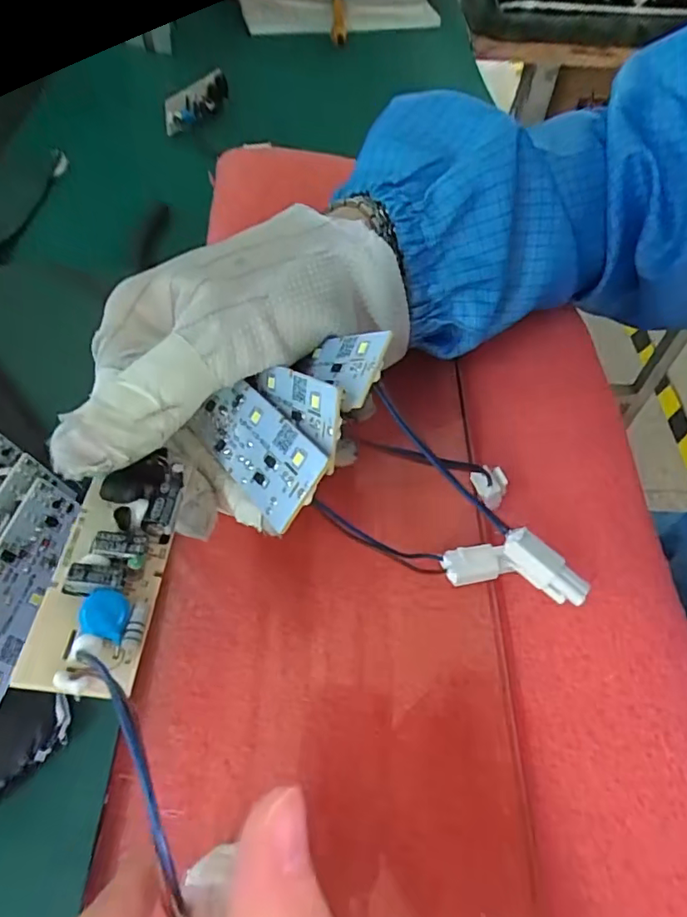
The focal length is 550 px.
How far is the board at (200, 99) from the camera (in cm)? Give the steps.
Edge pixels: (164, 121), (228, 85)
Real size ~ 5.4 cm
Size in the image = sqrt((228 - 164)**2 + (121 - 85)**2) = 73 px
Depth = focal length * real size / size in the image = 550 * 5.4 / 73 = 40.7 cm
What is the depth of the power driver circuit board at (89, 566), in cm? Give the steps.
Edge pixels: (167, 480), (106, 699)
Real size ~ 5.5 cm
Size in the image = sqrt((167 - 106)**2 + (699 - 480)**2) = 227 px
Depth = focal length * real size / size in the image = 550 * 5.5 / 227 = 13.3 cm
